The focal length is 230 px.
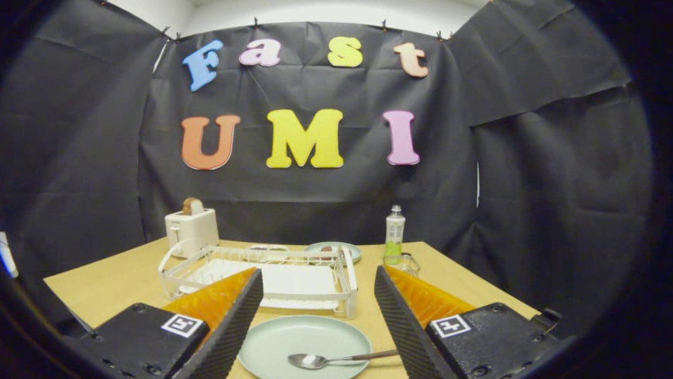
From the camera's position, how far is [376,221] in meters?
1.022

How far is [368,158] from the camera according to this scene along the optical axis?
1.014 m

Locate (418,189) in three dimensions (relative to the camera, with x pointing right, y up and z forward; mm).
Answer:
(397, -4, 1039)

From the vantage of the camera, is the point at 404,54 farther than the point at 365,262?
Yes

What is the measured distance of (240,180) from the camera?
3.135 feet

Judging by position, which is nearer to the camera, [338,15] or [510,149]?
[510,149]

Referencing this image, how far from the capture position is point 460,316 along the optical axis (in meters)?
0.068

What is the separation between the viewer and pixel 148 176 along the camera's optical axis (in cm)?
86.3

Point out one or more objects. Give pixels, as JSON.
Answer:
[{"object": "pale green plate", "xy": [288, 351]}, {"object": "wooden table", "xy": [98, 284]}, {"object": "spoon", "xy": [322, 361]}]

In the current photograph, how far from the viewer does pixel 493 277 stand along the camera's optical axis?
0.805 m

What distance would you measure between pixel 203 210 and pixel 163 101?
0.761 m

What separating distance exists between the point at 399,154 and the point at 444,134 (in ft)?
0.981

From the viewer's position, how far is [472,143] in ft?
3.365

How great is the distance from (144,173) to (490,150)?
1.771 m

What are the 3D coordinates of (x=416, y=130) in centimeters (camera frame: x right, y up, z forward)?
(39.6, 32.7, 102.2)

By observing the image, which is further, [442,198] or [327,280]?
[442,198]

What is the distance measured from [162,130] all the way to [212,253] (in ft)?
2.588

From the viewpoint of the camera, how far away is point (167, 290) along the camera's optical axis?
336 millimetres
